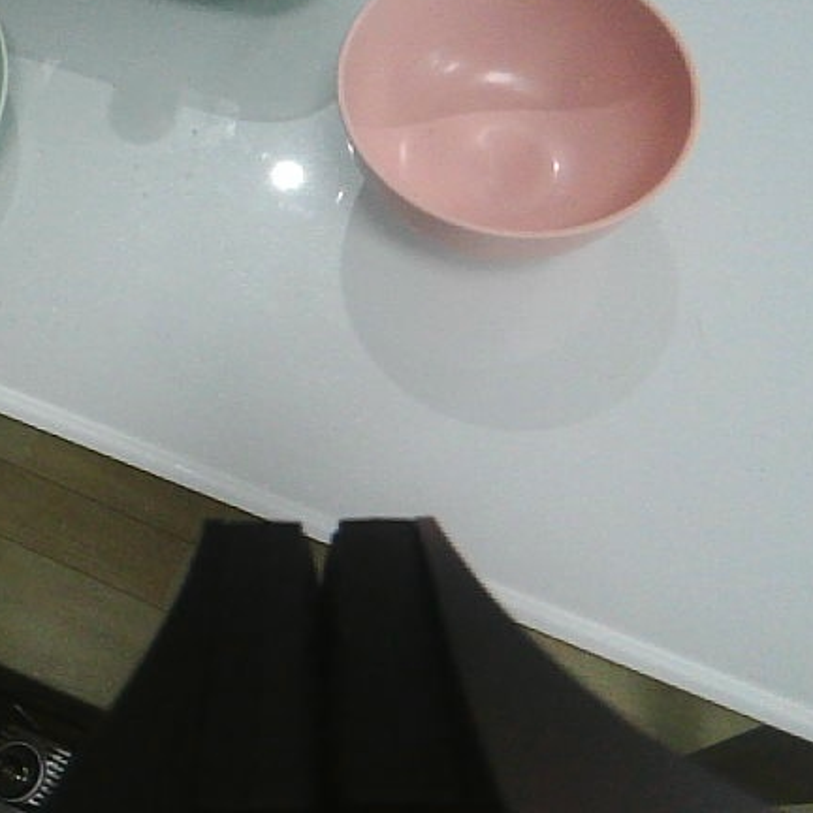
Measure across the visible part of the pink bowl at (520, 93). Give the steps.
Physical size ≈ 13.5 cm
Edge pixels: (339, 94), (695, 94)
Size in pixels = 695 - 339 = 356 px
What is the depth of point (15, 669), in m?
1.071
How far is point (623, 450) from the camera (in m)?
0.349
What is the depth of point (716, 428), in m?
0.353
